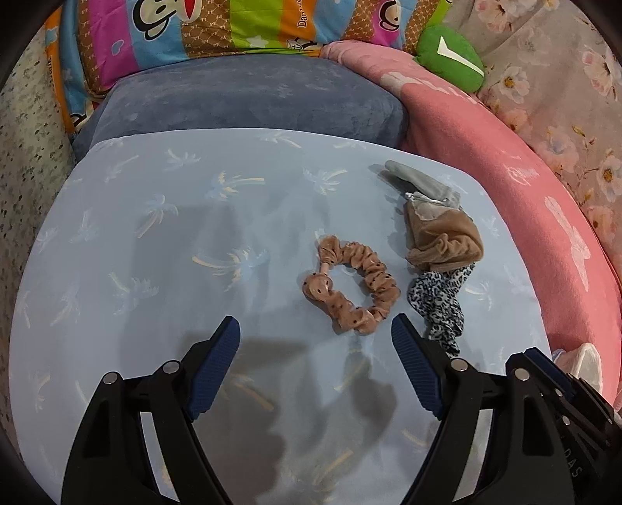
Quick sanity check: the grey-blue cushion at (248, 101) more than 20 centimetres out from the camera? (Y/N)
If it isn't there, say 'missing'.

Y

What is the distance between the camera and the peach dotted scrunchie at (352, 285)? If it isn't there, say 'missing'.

18.6 centimetres

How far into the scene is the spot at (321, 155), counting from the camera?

26.4 centimetres

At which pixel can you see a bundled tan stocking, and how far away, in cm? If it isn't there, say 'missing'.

(443, 237), 17.1 centimetres

